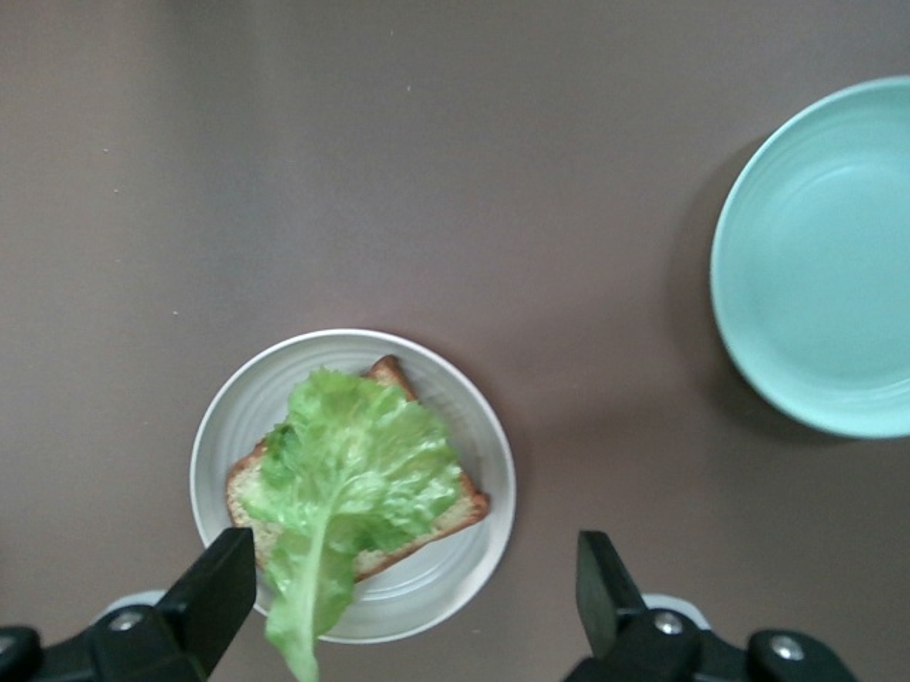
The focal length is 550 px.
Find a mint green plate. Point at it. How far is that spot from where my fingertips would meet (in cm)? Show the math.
Where the fingertips would meet: at (422, 543), depth: about 16.4 cm
Mint green plate: at (811, 255), depth: about 32.6 cm
Ahead = object depth - fingertip depth = 32.6 - 16.4 = 16.2 cm
Right of the fingertips: about 22.1 cm
Down from the fingertips: about -11.2 cm
Distance = sqrt(ahead^2 + right^2 + down^2) = sqrt(16.2^2 + 22.1^2 + (-11.2)^2) = 29.6 cm
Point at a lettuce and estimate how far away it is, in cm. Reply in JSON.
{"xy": [361, 469], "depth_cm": 31.3}
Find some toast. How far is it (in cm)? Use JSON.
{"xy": [469, 510], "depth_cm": 33.5}
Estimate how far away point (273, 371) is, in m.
0.34
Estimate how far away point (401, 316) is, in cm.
34.8
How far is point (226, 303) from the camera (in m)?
0.35
